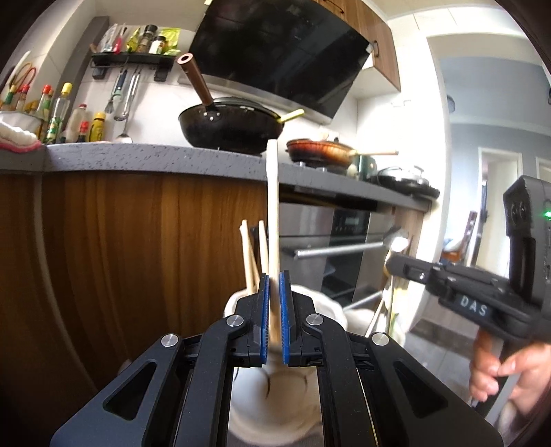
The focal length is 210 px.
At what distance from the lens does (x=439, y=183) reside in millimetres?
879

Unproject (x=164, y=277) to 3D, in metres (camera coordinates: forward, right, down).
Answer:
(0.348, -0.206, 0.095)

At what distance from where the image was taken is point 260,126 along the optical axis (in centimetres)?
56.8

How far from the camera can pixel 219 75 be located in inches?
29.34

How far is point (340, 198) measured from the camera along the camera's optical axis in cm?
64.0

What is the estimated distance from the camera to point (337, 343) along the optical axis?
6.5 centimetres

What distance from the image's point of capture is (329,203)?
1.867 feet

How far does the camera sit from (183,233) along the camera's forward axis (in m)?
0.356

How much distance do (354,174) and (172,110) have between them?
3.292 ft

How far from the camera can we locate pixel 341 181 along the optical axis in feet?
1.678

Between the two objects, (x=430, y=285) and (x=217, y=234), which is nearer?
(x=430, y=285)

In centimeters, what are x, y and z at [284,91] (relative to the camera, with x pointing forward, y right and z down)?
(91.6, 4.5, -68.8)

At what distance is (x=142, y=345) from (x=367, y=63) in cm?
154.8

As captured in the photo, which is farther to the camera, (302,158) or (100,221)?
(302,158)

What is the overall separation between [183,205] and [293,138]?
924 millimetres

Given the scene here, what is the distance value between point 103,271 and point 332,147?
2.740 ft

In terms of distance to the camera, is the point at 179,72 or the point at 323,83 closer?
the point at 179,72
